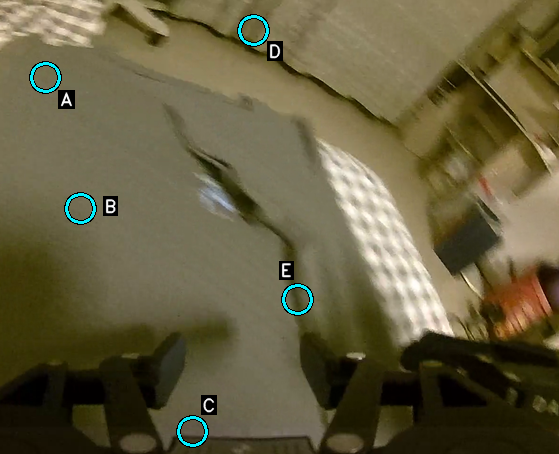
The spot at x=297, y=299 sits 25.3 centimeters from the camera.
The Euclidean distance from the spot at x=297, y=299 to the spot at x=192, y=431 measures 12.4 centimeters.
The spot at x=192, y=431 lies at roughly 15.5 centimeters from the camera.
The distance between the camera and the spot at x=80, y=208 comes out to 18.9 centimeters.
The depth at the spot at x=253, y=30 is 158.0 centimeters.
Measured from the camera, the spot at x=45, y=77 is 22.5 centimeters away.
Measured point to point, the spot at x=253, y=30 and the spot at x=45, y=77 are 160.7 centimeters apart.
